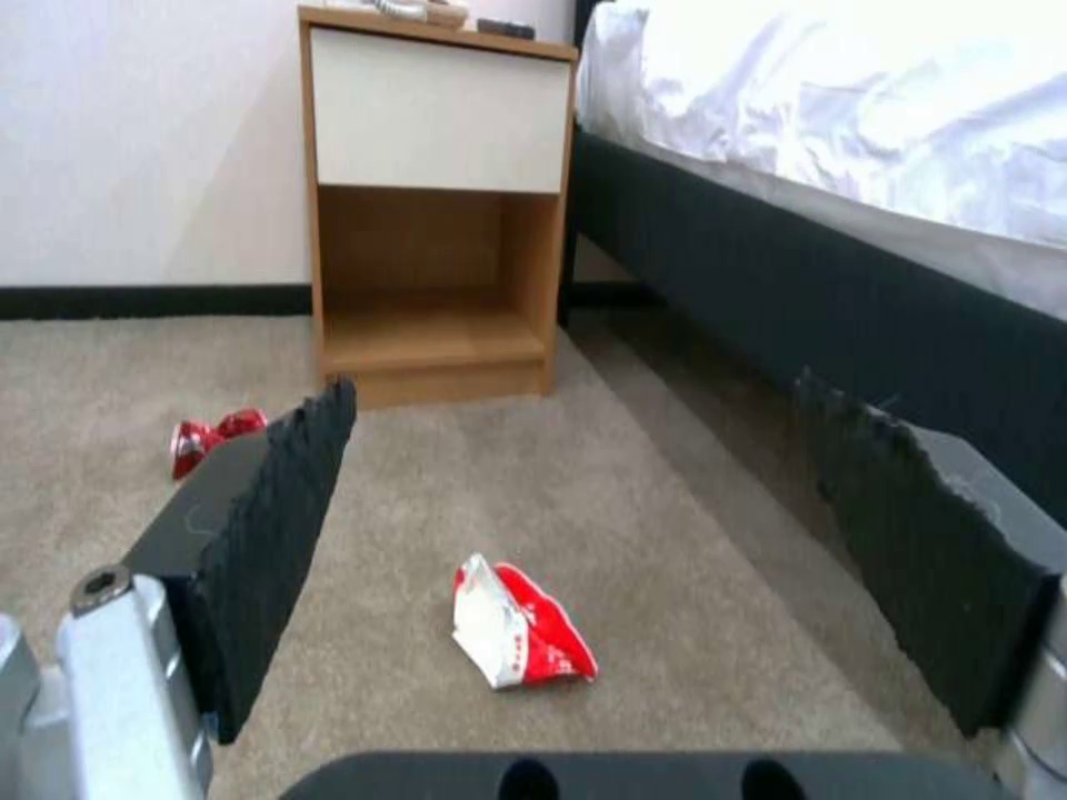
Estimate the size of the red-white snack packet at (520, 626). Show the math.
True size ≈ 10.0 cm
Edge pixels: (474, 661), (555, 600)
Size in pixels = √((555 − 474)² + (661 − 600)²) = 101 px
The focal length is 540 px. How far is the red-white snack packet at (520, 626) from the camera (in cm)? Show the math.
Depth = focal length × true size / size in pixels = 540 × 10.0 / 101 = 53.5 cm
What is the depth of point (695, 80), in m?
0.725
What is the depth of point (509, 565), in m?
0.661
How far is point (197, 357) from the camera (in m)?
0.946
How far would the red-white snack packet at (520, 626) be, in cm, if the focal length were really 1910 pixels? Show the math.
Depth = focal length × true size / size in pixels = 1910 × 10.0 / 101 = 189.1 cm
